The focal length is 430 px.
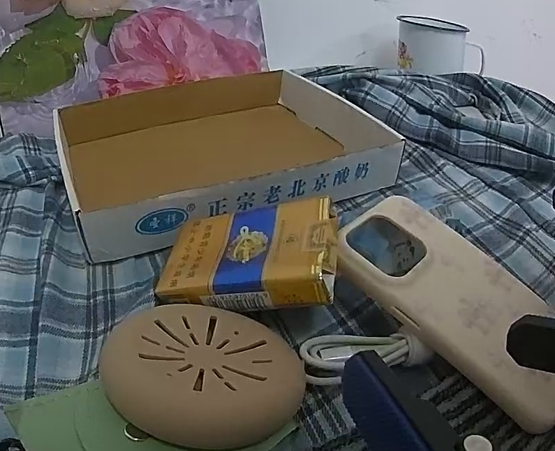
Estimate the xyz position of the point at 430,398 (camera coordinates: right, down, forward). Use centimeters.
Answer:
(6.9, 7.1, 16.6)

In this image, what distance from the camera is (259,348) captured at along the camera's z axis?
0.175 metres

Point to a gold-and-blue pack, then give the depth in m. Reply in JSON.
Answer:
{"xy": [250, 261], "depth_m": 0.199}

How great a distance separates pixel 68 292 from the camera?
0.220 metres

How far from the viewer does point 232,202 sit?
0.860ft

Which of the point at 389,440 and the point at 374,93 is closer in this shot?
the point at 389,440

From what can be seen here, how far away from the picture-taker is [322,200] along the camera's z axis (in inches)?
8.50

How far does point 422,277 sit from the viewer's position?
202 mm

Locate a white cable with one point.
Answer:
[348, 352]

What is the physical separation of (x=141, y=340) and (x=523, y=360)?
143 mm

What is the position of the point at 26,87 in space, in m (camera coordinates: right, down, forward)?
(-0.246, -0.144, 0.364)

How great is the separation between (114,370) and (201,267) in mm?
77

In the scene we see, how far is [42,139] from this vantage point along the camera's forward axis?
36.4cm

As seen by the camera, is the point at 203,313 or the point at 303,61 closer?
the point at 203,313

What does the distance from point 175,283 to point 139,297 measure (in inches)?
1.15

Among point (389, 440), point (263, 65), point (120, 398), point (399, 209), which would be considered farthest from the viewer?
point (263, 65)

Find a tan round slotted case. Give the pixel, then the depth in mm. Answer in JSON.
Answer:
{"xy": [201, 373], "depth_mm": 156}

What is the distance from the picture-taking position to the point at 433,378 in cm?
18.8

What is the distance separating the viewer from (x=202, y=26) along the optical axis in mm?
419

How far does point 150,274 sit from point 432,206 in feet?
0.679
